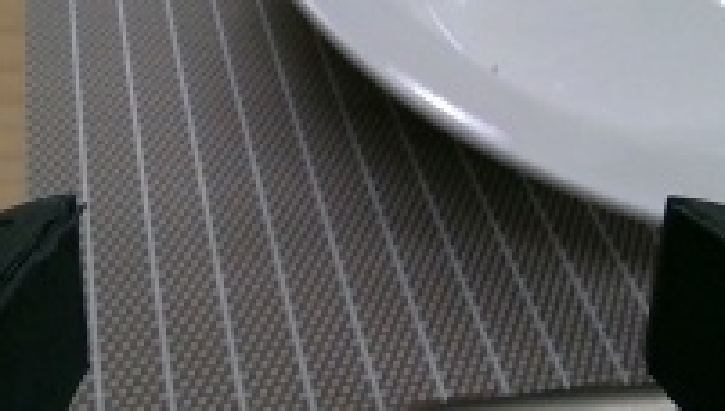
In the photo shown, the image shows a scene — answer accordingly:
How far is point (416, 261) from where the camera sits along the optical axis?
174mm

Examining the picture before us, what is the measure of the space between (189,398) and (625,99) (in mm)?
138

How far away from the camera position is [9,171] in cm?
17.1

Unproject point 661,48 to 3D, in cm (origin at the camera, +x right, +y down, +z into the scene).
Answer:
(8.4, -4.5, 22.9)

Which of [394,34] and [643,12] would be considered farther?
[643,12]

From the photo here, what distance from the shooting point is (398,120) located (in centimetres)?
20.1

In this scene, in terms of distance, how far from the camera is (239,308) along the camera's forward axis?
15.9cm

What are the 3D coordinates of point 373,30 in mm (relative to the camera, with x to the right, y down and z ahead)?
(2, -37, 166)

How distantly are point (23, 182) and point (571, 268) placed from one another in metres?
0.12

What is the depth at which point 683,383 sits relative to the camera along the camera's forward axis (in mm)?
92

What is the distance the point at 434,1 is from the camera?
0.732ft

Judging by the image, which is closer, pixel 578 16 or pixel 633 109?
pixel 633 109

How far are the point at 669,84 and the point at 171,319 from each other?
14.8 cm

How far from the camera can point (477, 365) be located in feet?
0.53

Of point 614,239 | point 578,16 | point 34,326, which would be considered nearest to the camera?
point 34,326

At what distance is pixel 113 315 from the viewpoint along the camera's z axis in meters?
0.15

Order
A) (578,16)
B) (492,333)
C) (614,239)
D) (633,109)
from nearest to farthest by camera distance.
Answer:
(492,333), (614,239), (633,109), (578,16)

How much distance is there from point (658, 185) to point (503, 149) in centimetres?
3.0

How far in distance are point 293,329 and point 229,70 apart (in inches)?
3.06

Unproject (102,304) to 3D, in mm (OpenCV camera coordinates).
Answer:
(-52, 20, 154)

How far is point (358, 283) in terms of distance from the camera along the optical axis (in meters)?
0.17

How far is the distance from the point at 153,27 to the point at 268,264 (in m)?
0.08
